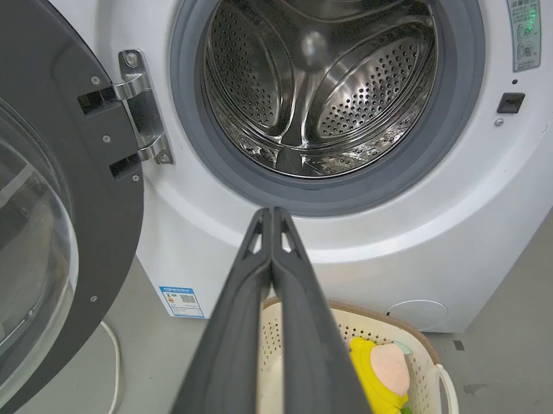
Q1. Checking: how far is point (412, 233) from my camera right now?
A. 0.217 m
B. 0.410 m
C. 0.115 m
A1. B.

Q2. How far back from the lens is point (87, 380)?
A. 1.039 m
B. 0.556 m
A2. B.

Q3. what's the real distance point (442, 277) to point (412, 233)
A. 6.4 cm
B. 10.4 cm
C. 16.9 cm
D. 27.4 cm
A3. B.

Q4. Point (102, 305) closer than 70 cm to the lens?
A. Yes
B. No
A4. A.

